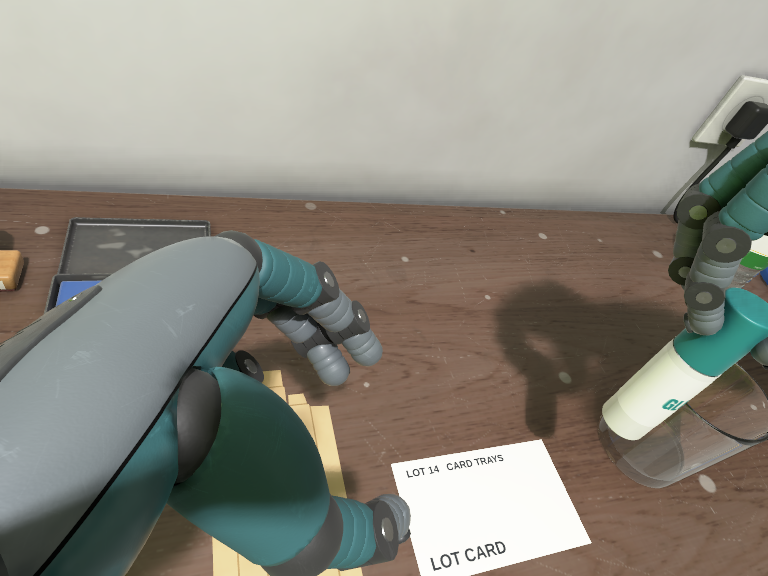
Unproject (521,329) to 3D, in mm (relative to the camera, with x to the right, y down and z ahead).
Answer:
(130, 39, 459)

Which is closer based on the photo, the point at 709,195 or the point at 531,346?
the point at 709,195

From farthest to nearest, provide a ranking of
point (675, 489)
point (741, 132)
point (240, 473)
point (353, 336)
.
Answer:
point (741, 132)
point (675, 489)
point (353, 336)
point (240, 473)

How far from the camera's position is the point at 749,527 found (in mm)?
373

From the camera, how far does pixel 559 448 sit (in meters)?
0.379

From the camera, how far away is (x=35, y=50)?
0.362 m

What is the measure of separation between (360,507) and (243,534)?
0.047m

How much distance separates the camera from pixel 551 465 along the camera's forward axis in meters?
0.366

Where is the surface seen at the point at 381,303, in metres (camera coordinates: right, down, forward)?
(-0.002, 0.014, 0.436)

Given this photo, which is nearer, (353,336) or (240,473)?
(240,473)

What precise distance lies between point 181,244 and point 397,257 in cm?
36.7

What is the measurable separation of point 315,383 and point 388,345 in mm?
73

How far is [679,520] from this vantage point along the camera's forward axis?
1.188 feet

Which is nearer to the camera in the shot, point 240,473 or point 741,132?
point 240,473

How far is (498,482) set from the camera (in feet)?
1.135

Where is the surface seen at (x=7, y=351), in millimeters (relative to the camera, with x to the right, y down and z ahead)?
(-64, 11, 83)

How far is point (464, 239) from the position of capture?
0.532 meters

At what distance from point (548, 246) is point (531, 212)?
0.205 feet

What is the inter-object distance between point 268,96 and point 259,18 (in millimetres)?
65

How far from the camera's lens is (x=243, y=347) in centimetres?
37.0

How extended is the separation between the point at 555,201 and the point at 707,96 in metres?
0.201

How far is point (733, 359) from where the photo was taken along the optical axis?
0.216 meters

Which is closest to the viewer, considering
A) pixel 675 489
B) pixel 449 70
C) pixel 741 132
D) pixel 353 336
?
pixel 353 336
